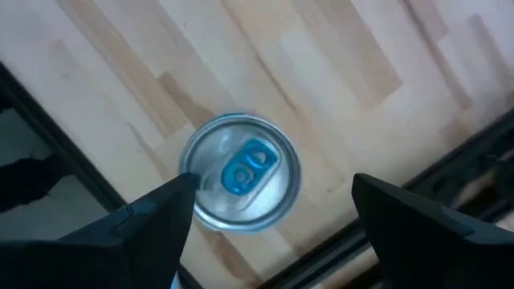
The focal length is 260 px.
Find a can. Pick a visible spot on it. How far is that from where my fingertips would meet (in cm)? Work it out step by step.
Where the fingertips would meet: at (280, 188), depth ≈ 10.9 cm
Can: at (239, 152), depth ≈ 24.9 cm
Forward = object depth − fingertip depth = 24.9 − 10.9 = 14.0 cm
Right of the fingertips ≈ -2.5 cm
Down from the fingertips ≈ -1.0 cm
Distance = √(forward² + right² + down²) = √(14.0² + (-2.5)² + (-1.0)²) = 14.3 cm
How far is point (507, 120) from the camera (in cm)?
24.2
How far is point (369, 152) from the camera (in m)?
0.25
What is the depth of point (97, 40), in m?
0.23
